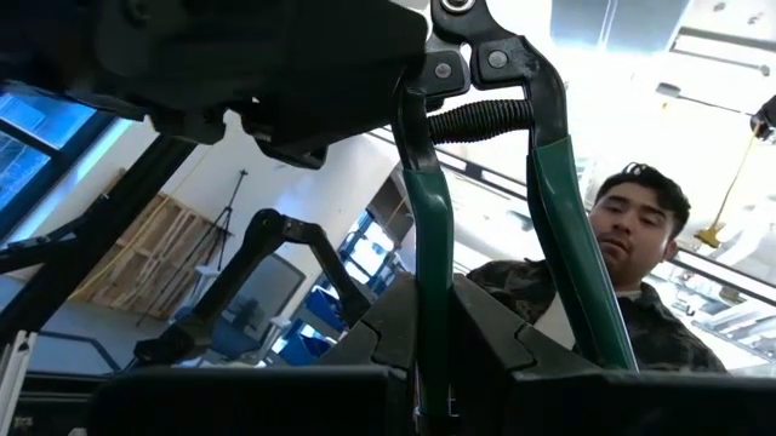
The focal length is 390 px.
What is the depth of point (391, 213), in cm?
468.7
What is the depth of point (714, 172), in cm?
216.7
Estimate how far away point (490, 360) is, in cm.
6.4
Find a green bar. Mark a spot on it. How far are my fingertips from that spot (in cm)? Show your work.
Where the fingertips would meet: pixel (428, 290), depth ≈ 11.0 cm
Green bar: pixel (583, 267), depth ≈ 9.0 cm
Ahead = object depth - fingertip depth = 9.0 - 11.0 = -2.0 cm
Right of the fingertips ≈ 3.4 cm
Down from the fingertips ≈ -0.9 cm
Distance = √(ahead² + right² + down²) = √((-2.0)² + 3.4² + (-0.9)²) = 4.0 cm
